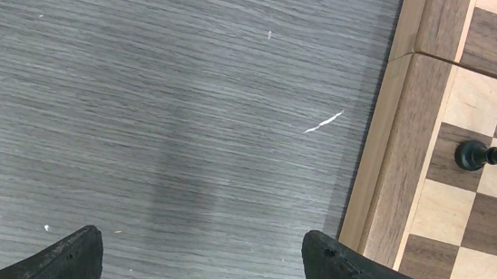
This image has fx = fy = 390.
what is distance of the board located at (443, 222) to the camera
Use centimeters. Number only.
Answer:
20.2
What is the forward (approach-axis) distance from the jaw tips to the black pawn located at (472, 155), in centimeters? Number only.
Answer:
5.7
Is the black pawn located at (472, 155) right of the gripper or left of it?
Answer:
right
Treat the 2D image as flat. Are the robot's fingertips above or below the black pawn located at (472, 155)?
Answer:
below
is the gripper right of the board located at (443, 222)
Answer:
nope
